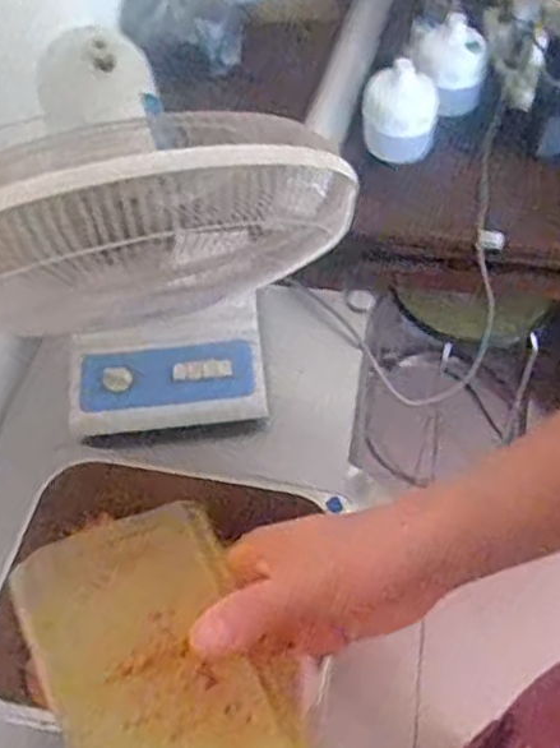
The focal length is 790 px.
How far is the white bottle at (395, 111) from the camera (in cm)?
110.0
